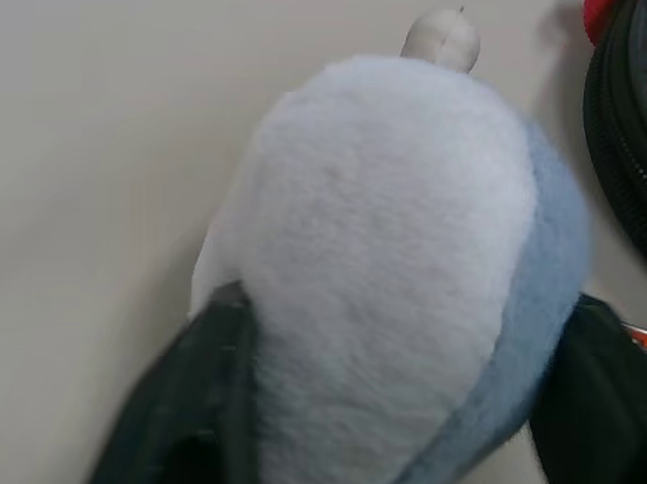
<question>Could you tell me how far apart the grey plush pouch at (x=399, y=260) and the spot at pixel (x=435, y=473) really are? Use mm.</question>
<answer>approximately 30 mm</answer>
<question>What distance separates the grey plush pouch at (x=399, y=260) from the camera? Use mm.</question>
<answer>approximately 71 mm</answer>
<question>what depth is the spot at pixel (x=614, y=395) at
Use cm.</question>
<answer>approximately 6.3 cm</answer>
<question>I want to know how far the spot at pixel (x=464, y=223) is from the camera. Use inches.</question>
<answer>approximately 2.8 in</answer>
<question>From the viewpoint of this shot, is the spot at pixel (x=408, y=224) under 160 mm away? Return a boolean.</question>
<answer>true</answer>
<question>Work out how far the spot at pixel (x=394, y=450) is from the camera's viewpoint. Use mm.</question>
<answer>approximately 70 mm</answer>
